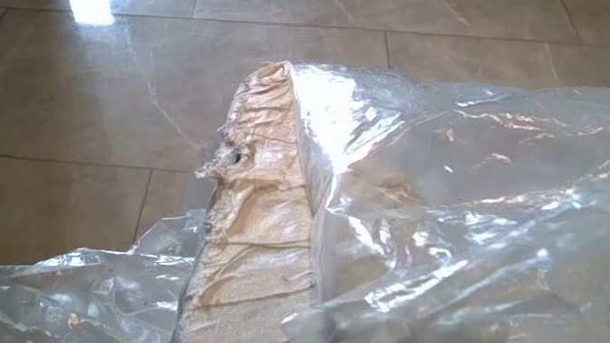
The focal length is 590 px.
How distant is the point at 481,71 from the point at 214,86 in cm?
52.6

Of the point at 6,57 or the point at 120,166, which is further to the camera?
the point at 6,57

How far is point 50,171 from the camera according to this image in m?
0.94

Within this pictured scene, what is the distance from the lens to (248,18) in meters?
1.24

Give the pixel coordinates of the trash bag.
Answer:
(528, 217)

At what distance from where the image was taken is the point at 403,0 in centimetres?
131.9

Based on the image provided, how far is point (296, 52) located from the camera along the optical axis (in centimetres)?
117.2

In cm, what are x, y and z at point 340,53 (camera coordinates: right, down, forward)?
(6.9, -23.9, 118.1)

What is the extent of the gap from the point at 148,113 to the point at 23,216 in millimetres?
281

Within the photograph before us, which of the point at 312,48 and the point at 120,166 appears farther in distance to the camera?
the point at 312,48

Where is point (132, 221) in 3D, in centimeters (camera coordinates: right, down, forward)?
(-26.8, 7.7, 89.7)

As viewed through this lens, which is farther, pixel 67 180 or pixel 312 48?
pixel 312 48

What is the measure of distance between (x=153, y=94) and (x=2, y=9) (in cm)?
44.7

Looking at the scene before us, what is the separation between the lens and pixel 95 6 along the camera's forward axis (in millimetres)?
1227

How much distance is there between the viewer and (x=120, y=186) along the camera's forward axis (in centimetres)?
93.8

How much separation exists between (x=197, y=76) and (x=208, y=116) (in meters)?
0.11

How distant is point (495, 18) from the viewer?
1301 millimetres

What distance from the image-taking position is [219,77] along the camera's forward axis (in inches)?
43.96
